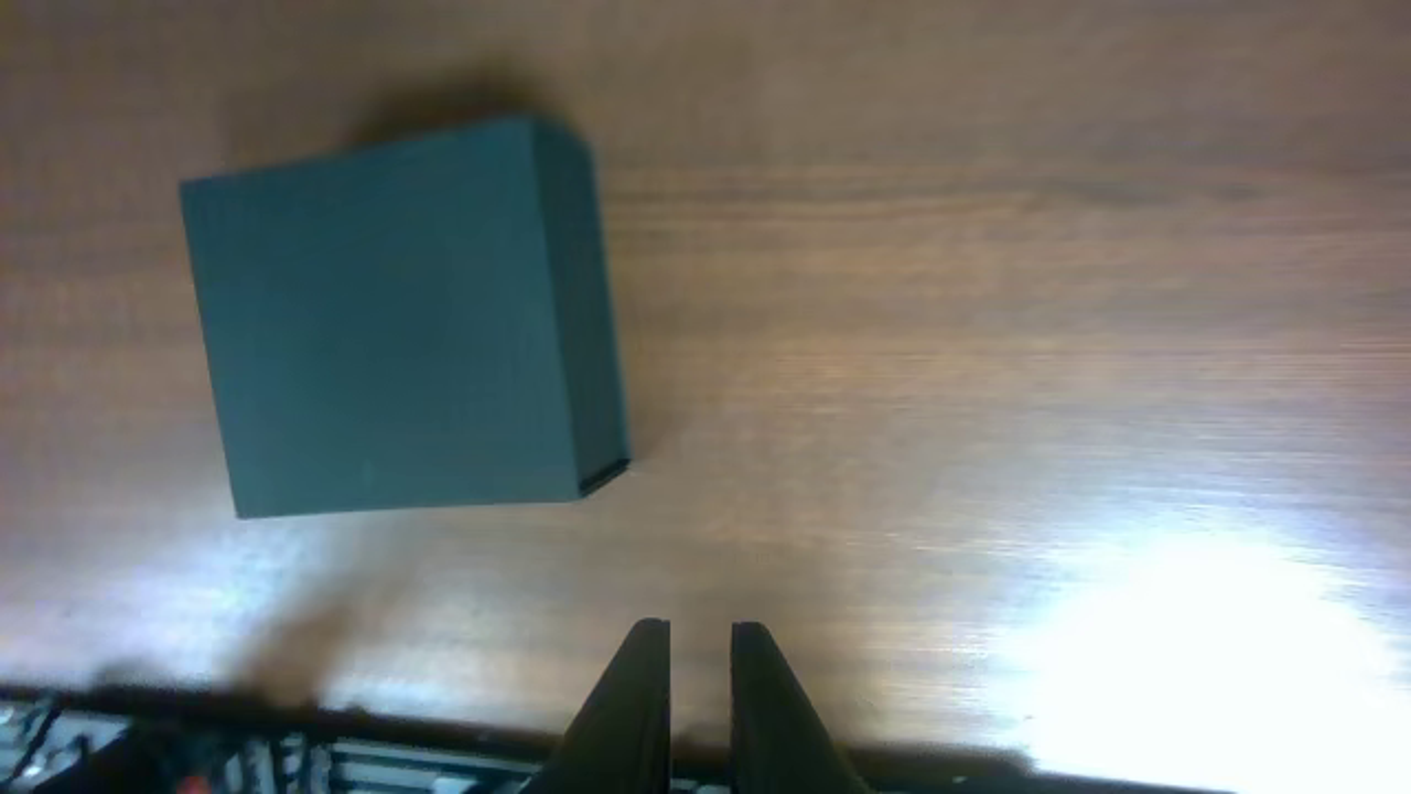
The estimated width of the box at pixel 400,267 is 0.216 metres.
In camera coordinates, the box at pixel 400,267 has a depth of 0.350 metres.
